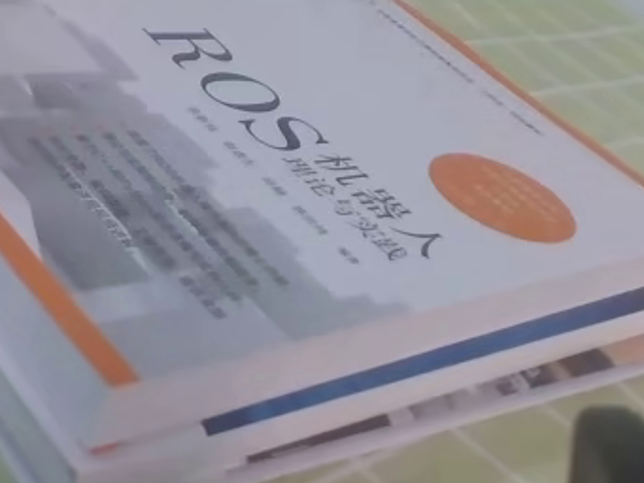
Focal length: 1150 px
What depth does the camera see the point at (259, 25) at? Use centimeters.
41.2 cm.
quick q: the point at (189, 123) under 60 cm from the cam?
Yep.
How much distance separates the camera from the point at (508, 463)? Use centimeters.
31.4 cm.
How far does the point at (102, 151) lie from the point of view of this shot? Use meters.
0.301 m.
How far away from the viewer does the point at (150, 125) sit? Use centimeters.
32.2 cm.
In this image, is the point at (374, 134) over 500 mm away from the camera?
Nope.
